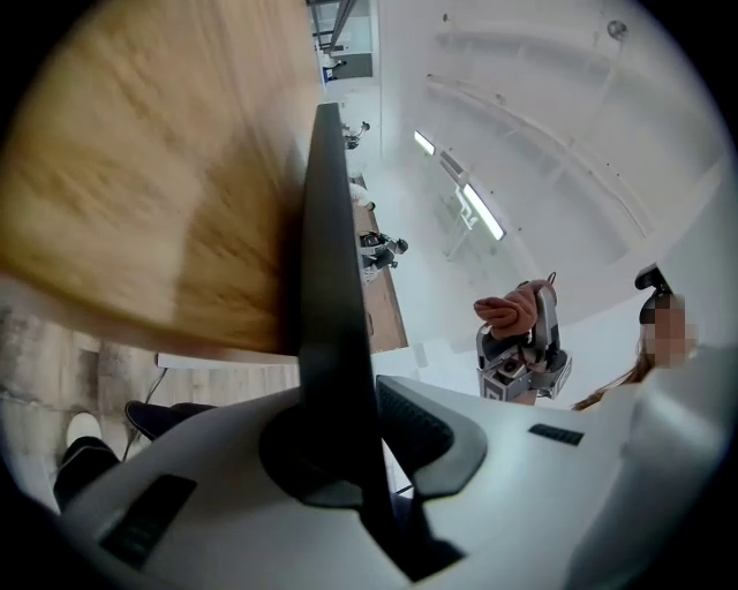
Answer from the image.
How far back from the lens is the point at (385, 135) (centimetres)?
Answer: 480 centimetres
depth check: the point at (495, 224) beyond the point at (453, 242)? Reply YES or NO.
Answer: NO
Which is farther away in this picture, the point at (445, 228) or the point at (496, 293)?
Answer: The point at (445, 228)
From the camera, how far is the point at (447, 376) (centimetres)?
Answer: 294 centimetres
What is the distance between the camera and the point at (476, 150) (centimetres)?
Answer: 276 centimetres
